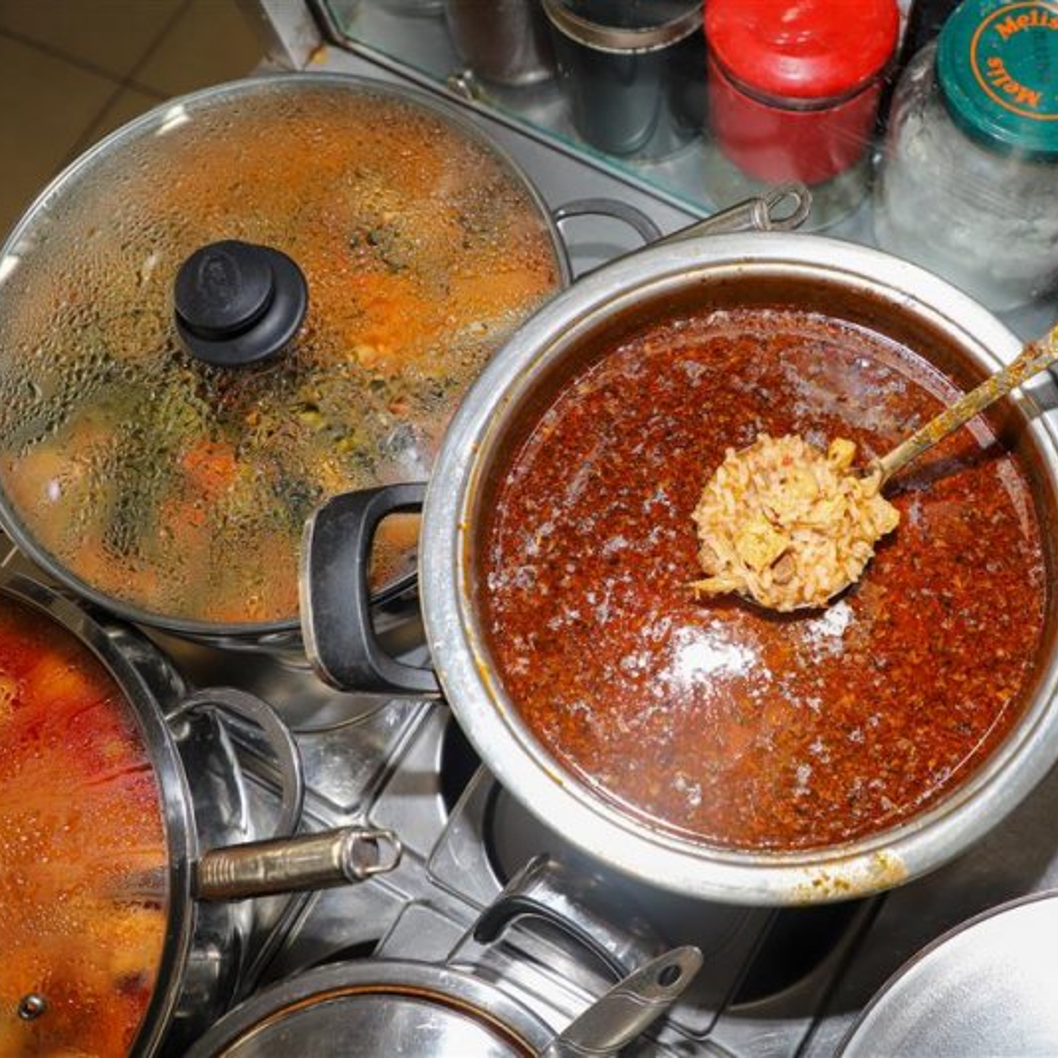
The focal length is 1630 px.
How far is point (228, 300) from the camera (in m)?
0.73
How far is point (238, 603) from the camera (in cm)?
77.4
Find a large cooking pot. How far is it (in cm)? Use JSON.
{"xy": [835, 298], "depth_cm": 75.3}
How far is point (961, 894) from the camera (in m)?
0.87
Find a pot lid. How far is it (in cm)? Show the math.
Location: (242, 335)
Endpoints: (16, 531), (480, 133)
Size in pixels = sqrt((480 - 16)^2 + (531 - 133)^2) = 611 px
Real size: about 29.6 cm
Depth = focal length * real size / size in pixels = 1630 * 29.6 / 611 = 79.0 cm
